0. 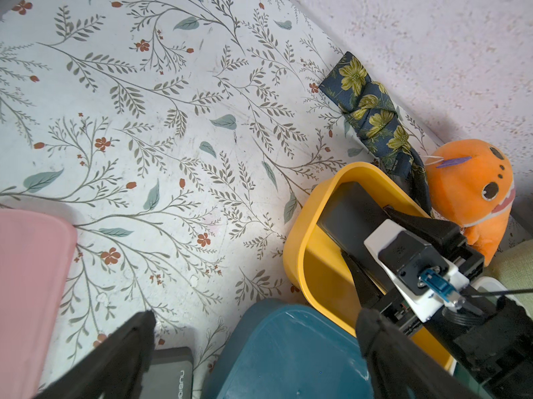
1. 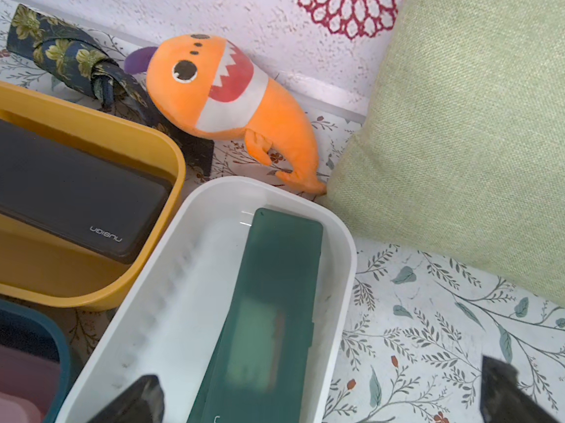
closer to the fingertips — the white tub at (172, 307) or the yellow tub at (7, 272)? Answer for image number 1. The white tub
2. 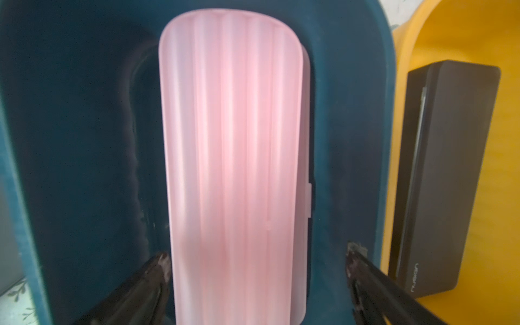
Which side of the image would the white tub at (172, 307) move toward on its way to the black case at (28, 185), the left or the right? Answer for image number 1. Left
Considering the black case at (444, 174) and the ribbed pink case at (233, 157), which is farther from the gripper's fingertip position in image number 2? The black case
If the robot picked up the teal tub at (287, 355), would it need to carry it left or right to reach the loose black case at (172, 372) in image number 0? Left
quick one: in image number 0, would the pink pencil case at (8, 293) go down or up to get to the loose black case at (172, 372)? Down
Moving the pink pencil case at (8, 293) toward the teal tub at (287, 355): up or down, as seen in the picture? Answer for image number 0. Down
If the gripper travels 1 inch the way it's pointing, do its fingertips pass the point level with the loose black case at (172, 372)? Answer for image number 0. No
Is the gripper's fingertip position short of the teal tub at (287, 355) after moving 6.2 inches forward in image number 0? No
